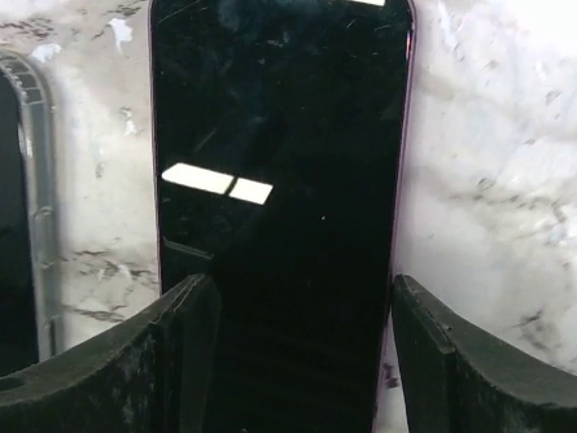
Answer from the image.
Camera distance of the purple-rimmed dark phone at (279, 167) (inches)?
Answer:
5.6 in
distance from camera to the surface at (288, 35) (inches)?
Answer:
5.2 in
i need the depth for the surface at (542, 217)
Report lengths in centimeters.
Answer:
13.2 cm
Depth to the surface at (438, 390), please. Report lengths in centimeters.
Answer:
8.7 cm
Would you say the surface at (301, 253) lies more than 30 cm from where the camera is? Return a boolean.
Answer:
false
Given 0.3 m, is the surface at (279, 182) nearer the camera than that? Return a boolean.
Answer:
true
